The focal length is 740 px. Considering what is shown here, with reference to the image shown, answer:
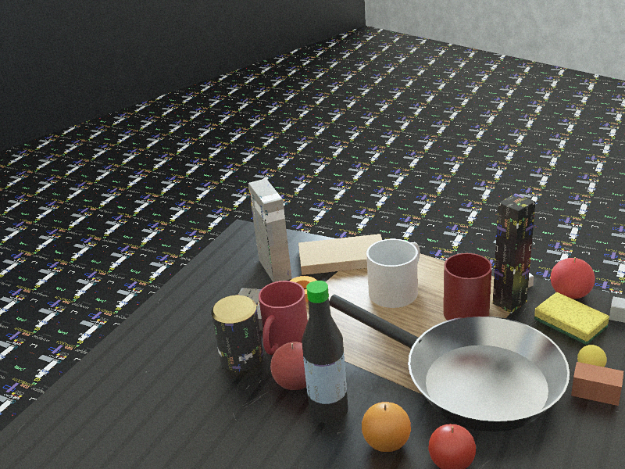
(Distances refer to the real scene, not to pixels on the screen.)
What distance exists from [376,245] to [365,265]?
9.9 cm

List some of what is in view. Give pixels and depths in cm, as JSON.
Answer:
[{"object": "pan", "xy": [479, 367], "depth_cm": 118.4}, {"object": "box", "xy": [270, 230], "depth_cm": 137.9}, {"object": "mug", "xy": [283, 318], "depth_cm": 120.5}, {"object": "sponge", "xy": [571, 317], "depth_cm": 124.2}]

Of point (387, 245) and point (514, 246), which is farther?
point (387, 245)

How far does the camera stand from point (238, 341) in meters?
1.191

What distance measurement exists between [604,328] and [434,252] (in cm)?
166.0

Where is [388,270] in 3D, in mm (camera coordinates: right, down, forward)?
(135, 64, 1303)

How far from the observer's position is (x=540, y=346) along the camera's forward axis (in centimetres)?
117.8

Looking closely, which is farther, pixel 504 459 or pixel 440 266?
pixel 440 266

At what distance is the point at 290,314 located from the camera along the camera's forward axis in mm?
1204

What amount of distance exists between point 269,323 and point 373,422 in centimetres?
25.3

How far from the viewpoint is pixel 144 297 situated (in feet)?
9.177

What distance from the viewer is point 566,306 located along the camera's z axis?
1.270 metres

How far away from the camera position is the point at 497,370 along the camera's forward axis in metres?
1.175

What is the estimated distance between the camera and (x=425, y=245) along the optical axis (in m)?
2.949

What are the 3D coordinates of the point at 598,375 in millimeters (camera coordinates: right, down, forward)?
(428, 211, 1102)

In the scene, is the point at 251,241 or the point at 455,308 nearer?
the point at 455,308

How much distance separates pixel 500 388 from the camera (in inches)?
44.89

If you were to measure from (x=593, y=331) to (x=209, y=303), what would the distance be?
0.684 m
